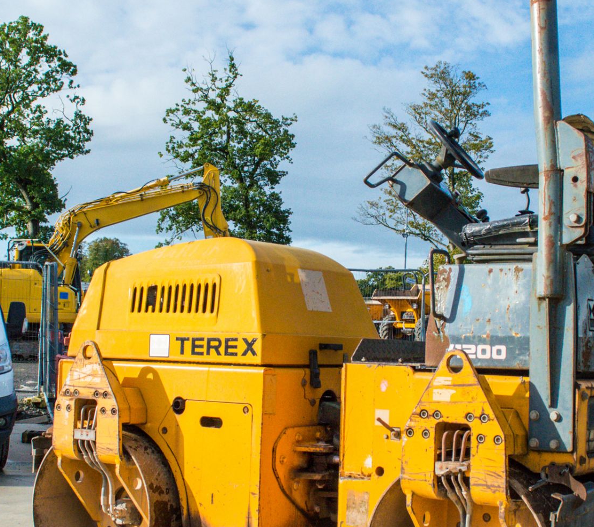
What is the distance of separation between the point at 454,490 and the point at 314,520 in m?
1.16

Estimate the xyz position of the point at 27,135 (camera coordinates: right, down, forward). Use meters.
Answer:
(-12.47, -5.93, 44.87)

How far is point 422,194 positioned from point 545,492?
1.52m

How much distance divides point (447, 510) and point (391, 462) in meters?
0.30

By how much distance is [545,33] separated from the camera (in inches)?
141

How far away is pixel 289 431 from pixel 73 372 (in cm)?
123

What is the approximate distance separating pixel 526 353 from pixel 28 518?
4.64 metres

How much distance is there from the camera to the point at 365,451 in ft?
13.0

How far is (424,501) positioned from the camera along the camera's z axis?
372cm

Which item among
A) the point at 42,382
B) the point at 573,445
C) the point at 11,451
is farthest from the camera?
the point at 42,382

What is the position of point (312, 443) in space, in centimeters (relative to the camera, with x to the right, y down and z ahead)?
(7, 83, 437)

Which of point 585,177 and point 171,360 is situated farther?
point 171,360

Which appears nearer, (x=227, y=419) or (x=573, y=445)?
(x=573, y=445)

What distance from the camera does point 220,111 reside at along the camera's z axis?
37.8 m

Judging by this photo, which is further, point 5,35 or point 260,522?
point 5,35

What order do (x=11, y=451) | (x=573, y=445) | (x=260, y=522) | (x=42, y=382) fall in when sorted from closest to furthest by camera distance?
1. (x=573, y=445)
2. (x=260, y=522)
3. (x=11, y=451)
4. (x=42, y=382)

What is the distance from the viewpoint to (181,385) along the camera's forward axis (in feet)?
15.0

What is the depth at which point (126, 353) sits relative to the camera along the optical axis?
16.2ft

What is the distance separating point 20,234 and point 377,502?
138 feet

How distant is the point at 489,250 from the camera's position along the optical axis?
3799 millimetres

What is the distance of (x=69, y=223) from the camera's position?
53.2ft

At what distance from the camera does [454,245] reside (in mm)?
4614

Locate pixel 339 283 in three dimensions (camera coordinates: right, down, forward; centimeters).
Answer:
(22, 10, 495)
